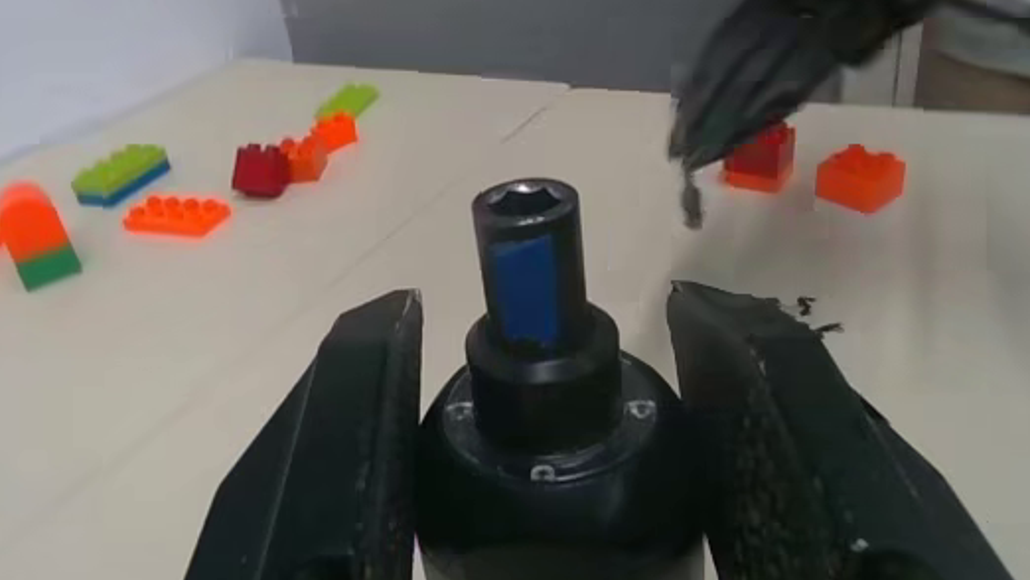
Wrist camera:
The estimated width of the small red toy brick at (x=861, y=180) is 4.0cm.
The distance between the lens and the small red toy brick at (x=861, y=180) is 37.4cm.
